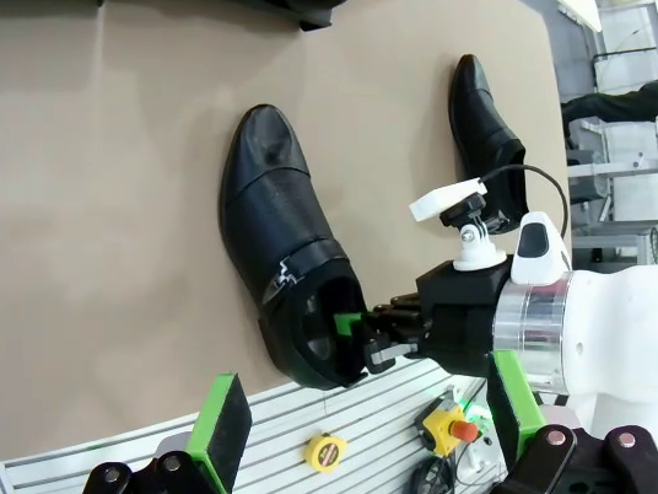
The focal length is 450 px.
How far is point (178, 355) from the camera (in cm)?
38.0
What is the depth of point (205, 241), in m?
0.40
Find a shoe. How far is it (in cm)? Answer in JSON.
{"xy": [294, 268], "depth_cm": 37.2}
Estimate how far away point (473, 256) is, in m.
0.31
